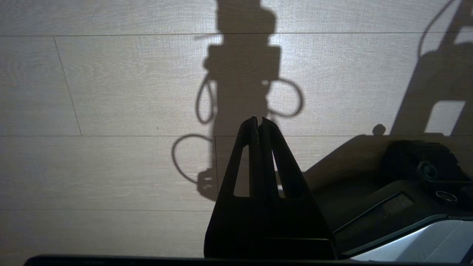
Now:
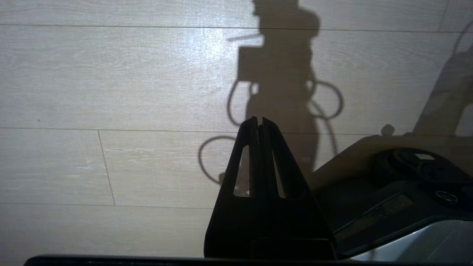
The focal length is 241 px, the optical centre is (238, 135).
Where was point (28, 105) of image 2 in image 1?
[138, 106]
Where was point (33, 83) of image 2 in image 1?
[148, 84]
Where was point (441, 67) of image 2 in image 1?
out of view
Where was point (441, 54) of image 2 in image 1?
out of view
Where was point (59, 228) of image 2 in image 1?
[146, 234]
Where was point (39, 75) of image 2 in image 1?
[157, 76]
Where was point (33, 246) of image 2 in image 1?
[118, 251]
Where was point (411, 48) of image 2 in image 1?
out of view
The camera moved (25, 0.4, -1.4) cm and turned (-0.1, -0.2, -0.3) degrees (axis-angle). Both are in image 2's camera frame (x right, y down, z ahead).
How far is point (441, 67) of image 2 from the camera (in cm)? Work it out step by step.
In image 1: out of view, so can't triangulate
Estimated depth ≈ 45.6 cm
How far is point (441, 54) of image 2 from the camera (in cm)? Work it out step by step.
In image 1: out of view, so can't triangulate
Estimated depth ≈ 44.7 cm
